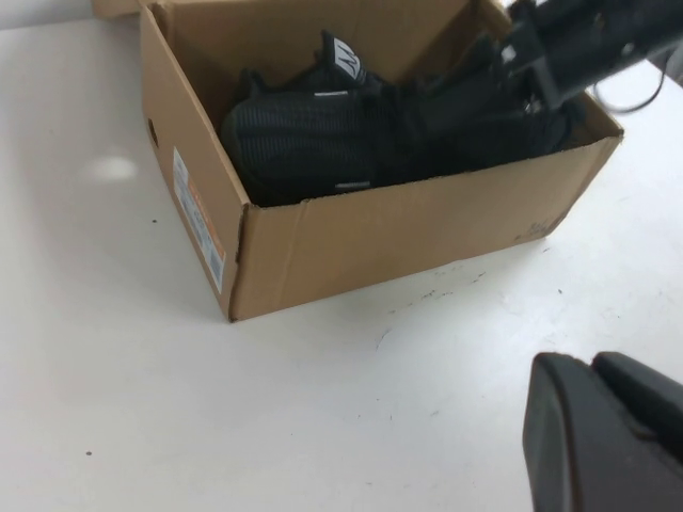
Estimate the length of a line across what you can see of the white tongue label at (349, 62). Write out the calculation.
True size ≈ 2.8 cm
Opposite edges: (334, 47), (359, 72)
Size in pixels = sqrt((359 - 334)^2 + (72 - 47)^2) = 35 px
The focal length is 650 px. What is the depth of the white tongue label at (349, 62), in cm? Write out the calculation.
Distance from the camera = focal length * true size / size in pixels = 650 * 2.8 / 35 = 52.0 cm
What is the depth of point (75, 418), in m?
0.41
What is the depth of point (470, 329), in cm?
51.9
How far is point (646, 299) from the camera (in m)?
0.58
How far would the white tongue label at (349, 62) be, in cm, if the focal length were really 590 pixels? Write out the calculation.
Distance from the camera = focal length * true size / size in pixels = 590 * 2.8 / 35 = 47.2 cm
